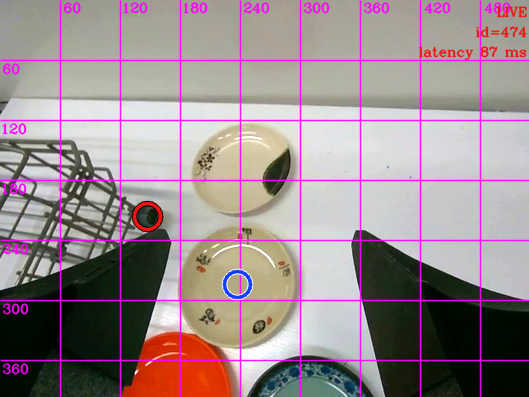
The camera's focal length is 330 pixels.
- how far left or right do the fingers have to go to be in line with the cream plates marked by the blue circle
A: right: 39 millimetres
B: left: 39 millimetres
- B
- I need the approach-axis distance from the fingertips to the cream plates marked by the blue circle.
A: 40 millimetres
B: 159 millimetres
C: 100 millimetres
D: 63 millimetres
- C
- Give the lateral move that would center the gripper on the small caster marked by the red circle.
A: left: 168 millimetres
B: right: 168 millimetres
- A
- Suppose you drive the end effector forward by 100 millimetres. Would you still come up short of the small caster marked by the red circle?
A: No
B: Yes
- B
